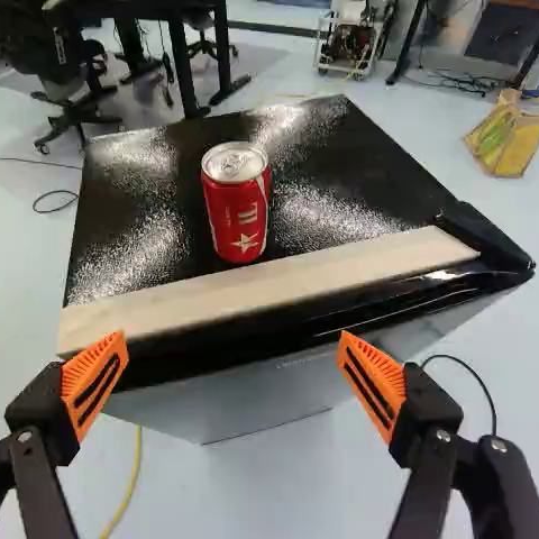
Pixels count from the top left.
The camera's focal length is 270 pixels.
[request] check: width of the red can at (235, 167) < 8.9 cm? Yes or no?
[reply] Yes.
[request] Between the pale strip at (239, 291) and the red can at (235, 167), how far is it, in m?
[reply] 0.117 m.
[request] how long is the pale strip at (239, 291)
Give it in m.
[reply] 0.430 m.
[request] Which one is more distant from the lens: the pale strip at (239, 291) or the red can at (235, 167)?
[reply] The pale strip.
